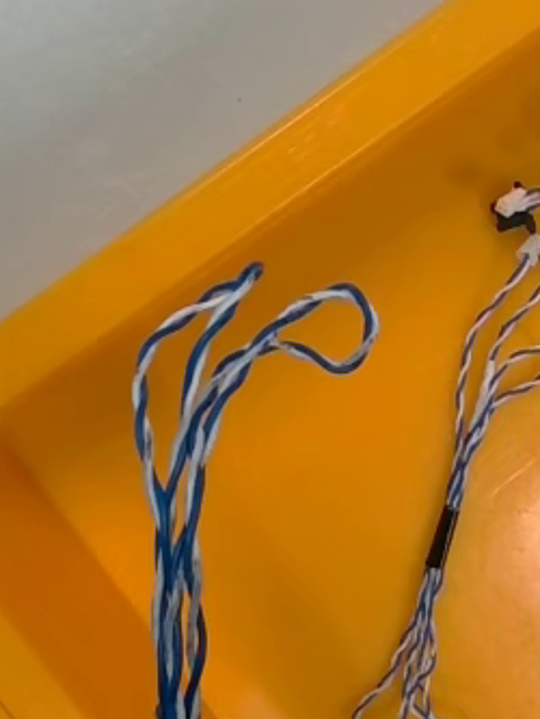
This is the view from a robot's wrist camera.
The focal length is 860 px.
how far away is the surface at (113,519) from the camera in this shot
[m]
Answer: 0.266
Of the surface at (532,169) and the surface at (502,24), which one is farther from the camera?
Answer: surface at (532,169)
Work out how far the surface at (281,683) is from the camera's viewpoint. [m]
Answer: 0.277
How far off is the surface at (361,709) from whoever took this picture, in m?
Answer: 0.278
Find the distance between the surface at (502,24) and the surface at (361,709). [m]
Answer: 0.207
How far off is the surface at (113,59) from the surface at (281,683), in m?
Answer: 0.202
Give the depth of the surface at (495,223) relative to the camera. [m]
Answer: 0.257
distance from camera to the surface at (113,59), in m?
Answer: 0.247
